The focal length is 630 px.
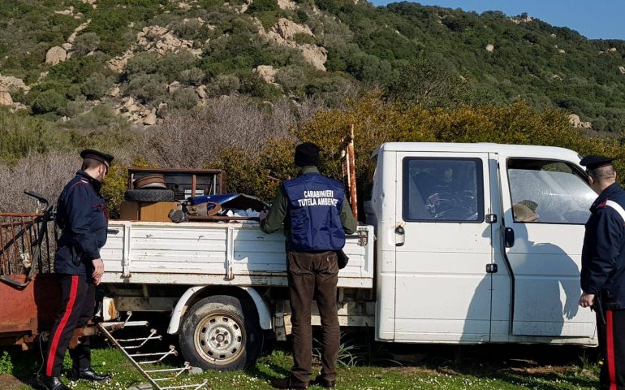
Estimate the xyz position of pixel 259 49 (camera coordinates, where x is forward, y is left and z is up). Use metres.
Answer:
(42.88, 3.60, 9.87)

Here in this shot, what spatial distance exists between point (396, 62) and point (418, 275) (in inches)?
1613

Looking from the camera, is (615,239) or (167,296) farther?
(167,296)

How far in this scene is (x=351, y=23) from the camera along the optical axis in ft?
186

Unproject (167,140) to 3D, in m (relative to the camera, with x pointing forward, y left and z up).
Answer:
(17.25, 3.95, 1.47)

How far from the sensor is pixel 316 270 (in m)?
5.32

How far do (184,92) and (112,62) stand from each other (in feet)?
37.7

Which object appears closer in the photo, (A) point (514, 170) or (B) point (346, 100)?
(A) point (514, 170)

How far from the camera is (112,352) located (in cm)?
649

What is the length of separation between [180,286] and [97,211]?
1144mm

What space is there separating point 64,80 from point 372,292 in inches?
1589

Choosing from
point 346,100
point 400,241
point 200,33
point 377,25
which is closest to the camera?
point 400,241

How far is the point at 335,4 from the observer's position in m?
59.9

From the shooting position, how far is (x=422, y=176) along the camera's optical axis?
5.78 metres

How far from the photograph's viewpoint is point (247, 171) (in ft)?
42.5

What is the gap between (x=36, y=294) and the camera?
5.57m

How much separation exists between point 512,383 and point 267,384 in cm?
216

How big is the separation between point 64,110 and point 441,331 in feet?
112

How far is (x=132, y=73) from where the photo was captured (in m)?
40.7

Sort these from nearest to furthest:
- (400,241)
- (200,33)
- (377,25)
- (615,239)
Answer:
(615,239) → (400,241) → (200,33) → (377,25)

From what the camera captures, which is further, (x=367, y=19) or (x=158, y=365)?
(x=367, y=19)

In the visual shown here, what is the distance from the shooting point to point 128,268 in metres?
5.70

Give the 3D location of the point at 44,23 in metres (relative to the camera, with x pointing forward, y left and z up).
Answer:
(51.06, 21.63, 13.78)
